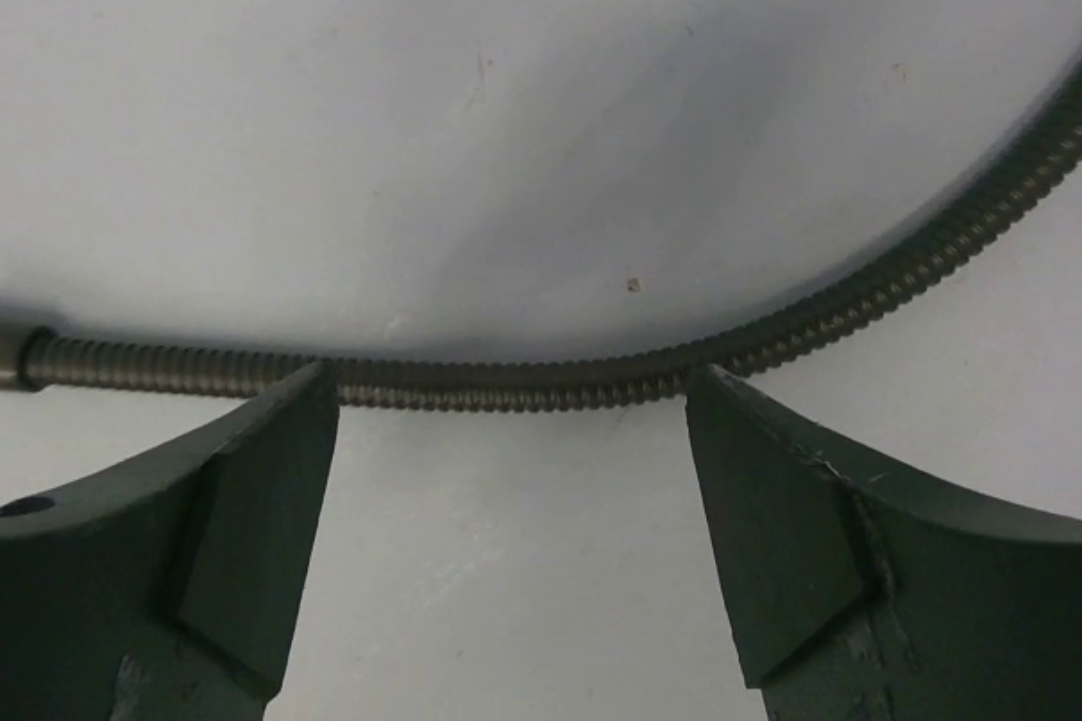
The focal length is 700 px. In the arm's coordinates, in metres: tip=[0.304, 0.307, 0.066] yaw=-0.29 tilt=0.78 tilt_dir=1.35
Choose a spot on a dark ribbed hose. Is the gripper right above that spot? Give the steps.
Dark ribbed hose: at (1043, 152)
Where the gripper would land: (527, 338)
Error right in the picture ≈ 0.132 m
Error up in the picture ≈ 0.049 m
Picture right, in the arm's axes = (cos(yaw), sin(yaw)) = (cos(-0.29), sin(-0.29)) = (0.958, -0.286)
Picture up, in the arm's axes = (-sin(yaw), cos(yaw)) = (0.286, 0.958)
Move = error right · picture right + error up · picture up = 0.132 · (0.958, -0.286) + 0.049 · (0.286, 0.958) = (0.140, 0.009) m
New position = tip + move = (0.304, 0.307) + (0.140, 0.009) = (0.444, 0.316) m
Length of the move = √(0.140² + 0.009²) = 0.140 m
Lined up (within 0.02 m)? 0.140 ≥ 0.02, so no
